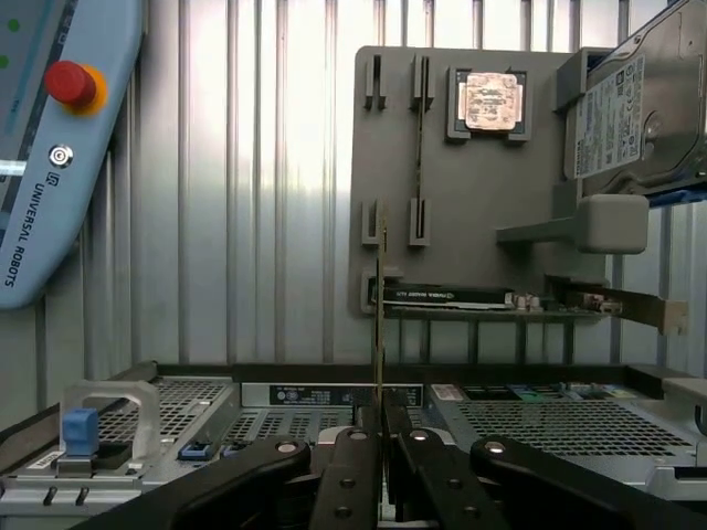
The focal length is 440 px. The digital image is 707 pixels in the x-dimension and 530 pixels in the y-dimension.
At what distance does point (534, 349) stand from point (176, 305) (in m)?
0.297

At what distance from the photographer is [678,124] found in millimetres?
222

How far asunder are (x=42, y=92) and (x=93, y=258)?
129 mm

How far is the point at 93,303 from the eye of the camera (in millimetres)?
355

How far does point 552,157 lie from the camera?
34.6cm

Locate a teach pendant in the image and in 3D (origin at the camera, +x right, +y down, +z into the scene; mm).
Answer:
(55, 134), at (-216, -100, 314)

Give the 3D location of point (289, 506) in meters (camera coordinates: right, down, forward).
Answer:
(-0.014, 0.053, 0.098)

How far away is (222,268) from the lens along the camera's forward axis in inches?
13.94

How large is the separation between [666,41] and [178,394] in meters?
0.372

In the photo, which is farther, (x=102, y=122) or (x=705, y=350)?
(x=705, y=350)

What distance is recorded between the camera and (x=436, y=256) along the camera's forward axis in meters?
0.347

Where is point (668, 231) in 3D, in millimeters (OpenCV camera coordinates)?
(263, -33, 358)

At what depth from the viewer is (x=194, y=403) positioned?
294 mm

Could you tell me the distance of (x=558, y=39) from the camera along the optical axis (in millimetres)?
352

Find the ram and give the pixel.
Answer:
(380, 309)

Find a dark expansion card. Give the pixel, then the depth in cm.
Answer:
[465, 298], 27.6 cm

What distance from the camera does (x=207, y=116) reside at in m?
0.352

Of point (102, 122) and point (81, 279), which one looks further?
point (81, 279)

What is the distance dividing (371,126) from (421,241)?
0.333ft

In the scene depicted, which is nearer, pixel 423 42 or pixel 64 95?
pixel 64 95
